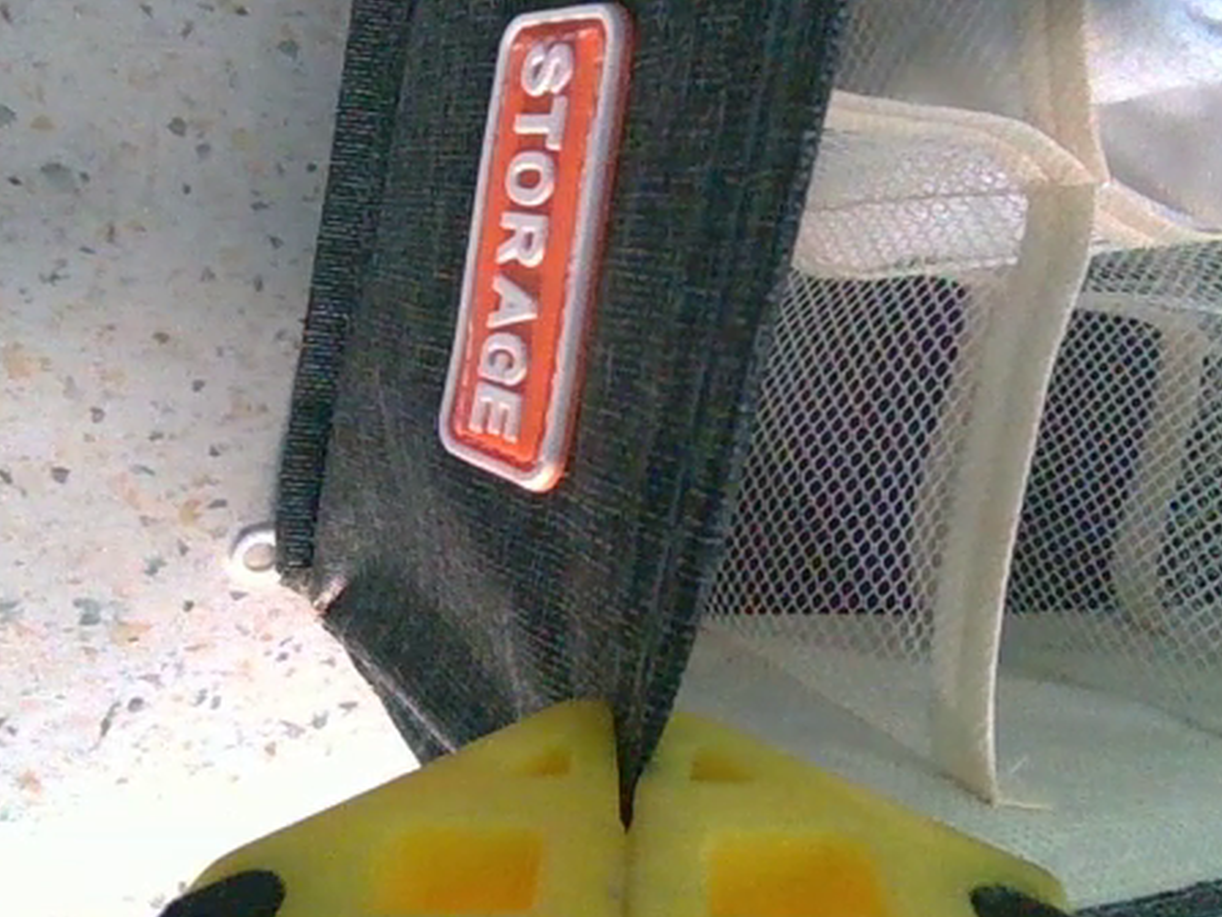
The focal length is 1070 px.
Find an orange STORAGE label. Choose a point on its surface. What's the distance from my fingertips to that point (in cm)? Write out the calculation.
Where the fingertips would meet: pixel (622, 768), depth: about 9.3 cm
Orange STORAGE label: pixel (549, 146), depth: about 10.2 cm
Ahead = object depth - fingertip depth = 10.2 - 9.3 = 0.9 cm
Right of the fingertips: about -0.7 cm
Down from the fingertips: about -5.6 cm
Distance = sqrt(ahead^2 + right^2 + down^2) = sqrt(0.9^2 + (-0.7)^2 + (-5.6)^2) = 5.7 cm
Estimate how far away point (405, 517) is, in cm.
12.9
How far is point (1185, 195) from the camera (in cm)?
17.2
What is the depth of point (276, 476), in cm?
16.3
